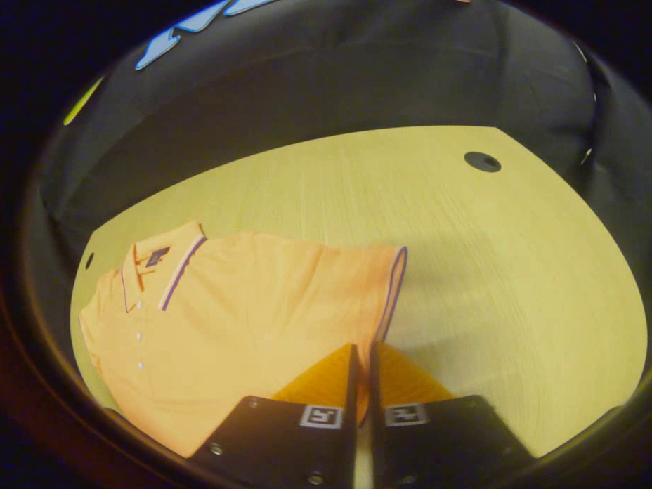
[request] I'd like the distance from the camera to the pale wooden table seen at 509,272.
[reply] 13.9 centimetres
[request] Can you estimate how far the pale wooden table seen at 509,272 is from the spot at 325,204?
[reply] 19.7 centimetres
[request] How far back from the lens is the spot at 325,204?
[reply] 24.0 centimetres
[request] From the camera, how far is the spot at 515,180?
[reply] 20.7 centimetres
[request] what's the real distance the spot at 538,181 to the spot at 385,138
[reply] 25.7 centimetres
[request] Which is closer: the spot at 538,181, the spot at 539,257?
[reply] The spot at 539,257
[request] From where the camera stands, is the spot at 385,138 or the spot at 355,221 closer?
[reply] The spot at 355,221
